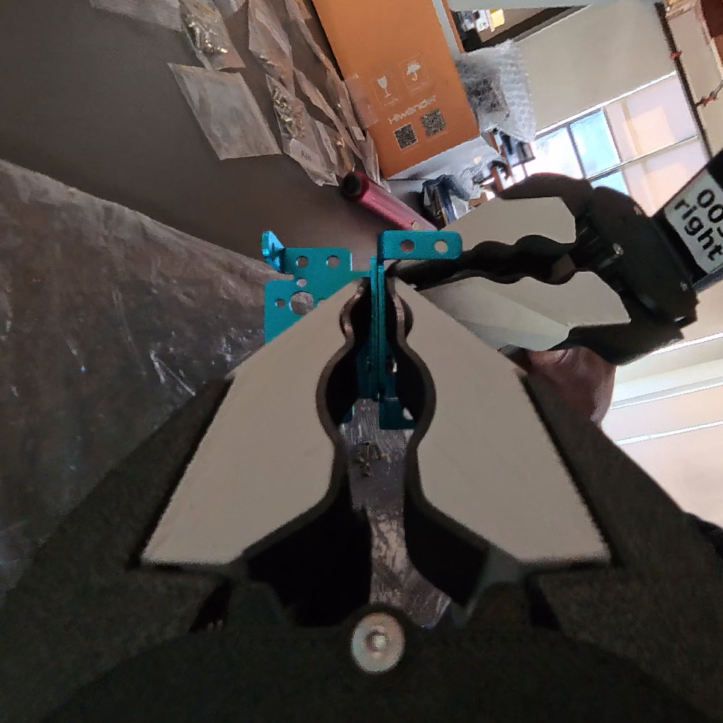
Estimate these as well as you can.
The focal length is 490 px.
* **sensor-to-blue metal bracket assembly seen at x=307, y=282 distance:** 0.145 metres
* **the point at x=523, y=219 distance to camera:** 0.185 metres
* **the point at x=161, y=462 camera distance:** 0.080 metres
* **sensor-to-point at x=620, y=310 distance:** 0.189 metres
* **dist the blue metal bracket assembly seen at x=307, y=282 to the point at x=161, y=462:** 0.078 metres
* **the point at x=394, y=71 distance to camera:** 0.364 metres
